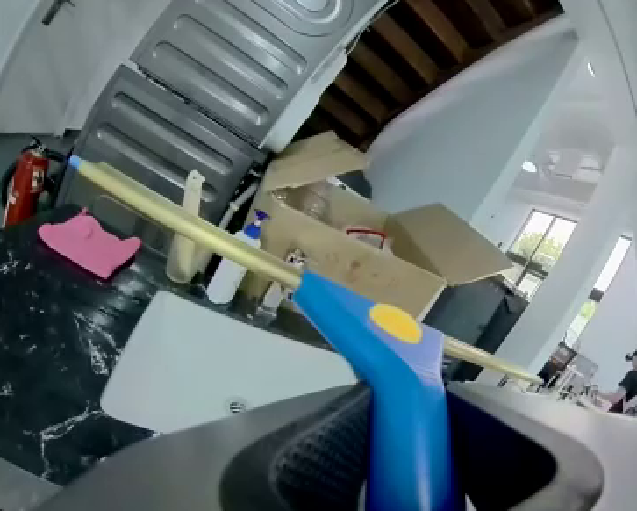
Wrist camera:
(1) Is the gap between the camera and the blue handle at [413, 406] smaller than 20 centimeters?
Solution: Yes.
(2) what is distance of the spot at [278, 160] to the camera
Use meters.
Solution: 0.876 meters.
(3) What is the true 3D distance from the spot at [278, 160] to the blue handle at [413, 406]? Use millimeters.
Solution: 886 millimeters.
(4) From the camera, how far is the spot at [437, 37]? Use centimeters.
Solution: 125.8 centimeters.
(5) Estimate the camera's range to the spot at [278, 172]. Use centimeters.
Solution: 72.9 centimeters.
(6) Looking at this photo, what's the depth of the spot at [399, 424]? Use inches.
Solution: 3.5 inches.
